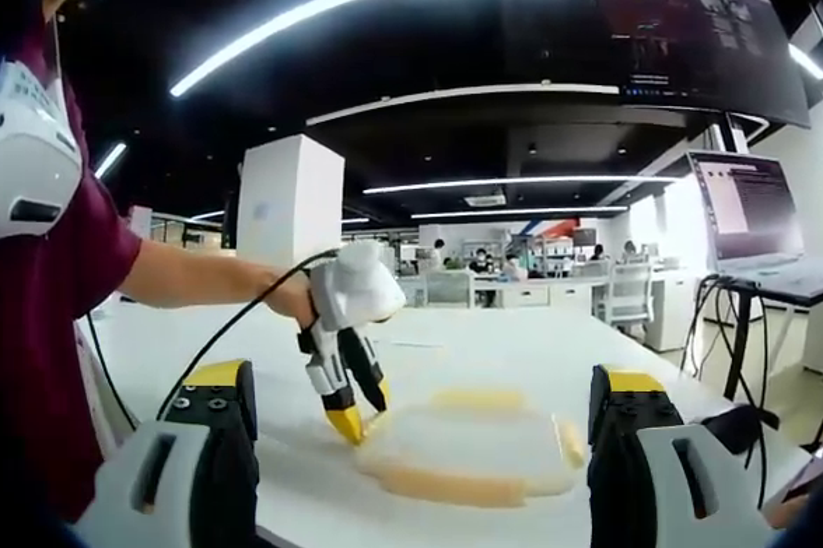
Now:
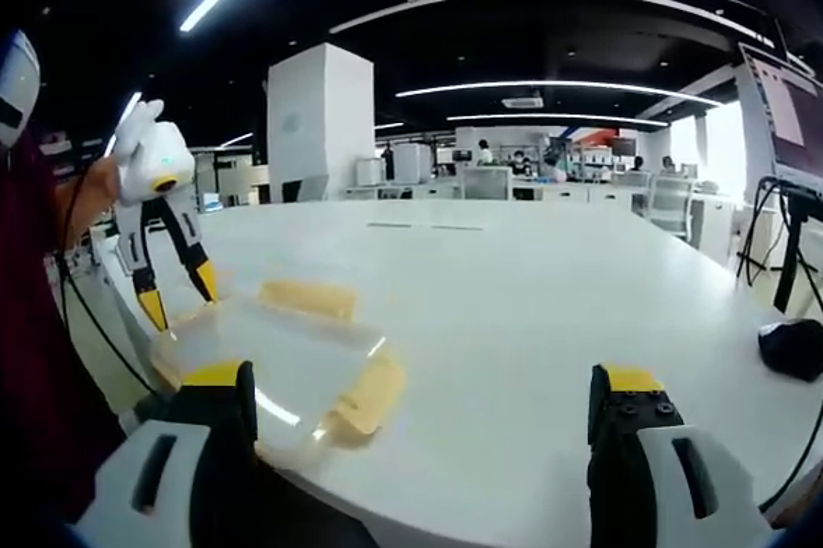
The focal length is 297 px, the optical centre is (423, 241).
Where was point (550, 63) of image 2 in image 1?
[512, 162]
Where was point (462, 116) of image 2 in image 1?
[426, 214]
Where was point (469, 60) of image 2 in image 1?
[435, 160]
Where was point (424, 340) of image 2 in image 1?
[394, 457]
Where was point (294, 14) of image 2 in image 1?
[276, 100]
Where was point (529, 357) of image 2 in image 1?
[477, 468]
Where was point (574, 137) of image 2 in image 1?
[535, 232]
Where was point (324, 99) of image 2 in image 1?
[295, 192]
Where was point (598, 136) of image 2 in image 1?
[559, 228]
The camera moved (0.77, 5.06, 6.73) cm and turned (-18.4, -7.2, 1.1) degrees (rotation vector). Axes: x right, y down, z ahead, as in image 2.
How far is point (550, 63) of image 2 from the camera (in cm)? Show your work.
In image 1: (512, 162)
Lens distortion: too large to triangulate
Estimated depth ≈ 365.4 cm
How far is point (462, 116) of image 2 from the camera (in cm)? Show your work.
In image 1: (426, 214)
Lens distortion: too large to triangulate
Estimated depth ≈ 540.3 cm
